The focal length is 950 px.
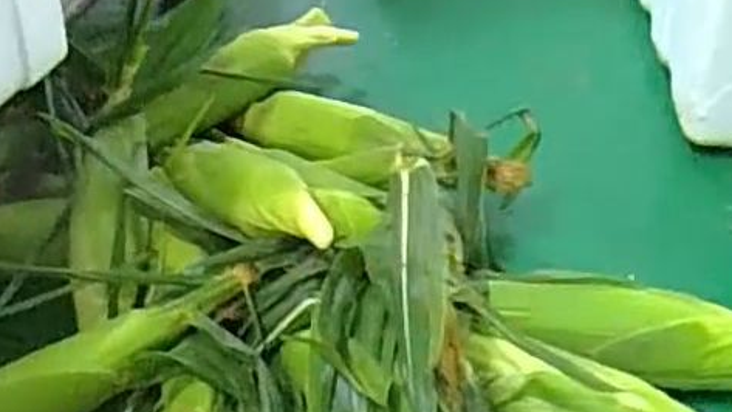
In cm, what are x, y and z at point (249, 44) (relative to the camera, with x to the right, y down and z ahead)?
(-11.2, -15.5, 90.1)

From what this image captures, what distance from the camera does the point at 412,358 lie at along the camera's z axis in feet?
1.83

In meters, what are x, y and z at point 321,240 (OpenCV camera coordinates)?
(-0.030, 0.023, 0.619)

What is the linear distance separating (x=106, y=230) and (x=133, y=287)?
0.262 feet

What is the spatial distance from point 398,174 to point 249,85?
250 mm

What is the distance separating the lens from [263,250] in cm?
67.0

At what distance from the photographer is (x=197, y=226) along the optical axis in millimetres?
695

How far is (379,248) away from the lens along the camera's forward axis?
590 mm

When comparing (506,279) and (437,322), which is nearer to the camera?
(437,322)

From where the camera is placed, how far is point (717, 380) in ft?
2.05

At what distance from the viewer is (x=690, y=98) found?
83.5 centimetres

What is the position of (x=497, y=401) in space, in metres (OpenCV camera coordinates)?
(0.080, 0.119, 0.591)

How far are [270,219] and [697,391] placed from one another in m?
0.30

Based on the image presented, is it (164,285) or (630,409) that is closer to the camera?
(630,409)

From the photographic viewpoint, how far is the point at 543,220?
2.931 feet

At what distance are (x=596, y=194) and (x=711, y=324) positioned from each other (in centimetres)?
29.1

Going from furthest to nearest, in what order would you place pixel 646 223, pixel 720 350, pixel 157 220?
pixel 646 223
pixel 157 220
pixel 720 350

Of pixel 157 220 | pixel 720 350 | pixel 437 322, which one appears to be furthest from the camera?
pixel 157 220

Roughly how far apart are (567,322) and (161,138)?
0.39 m

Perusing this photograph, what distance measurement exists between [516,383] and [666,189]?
1.114ft

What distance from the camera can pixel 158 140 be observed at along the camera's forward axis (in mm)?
818

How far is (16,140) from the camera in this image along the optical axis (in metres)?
0.85

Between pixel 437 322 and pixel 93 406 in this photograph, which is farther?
pixel 93 406
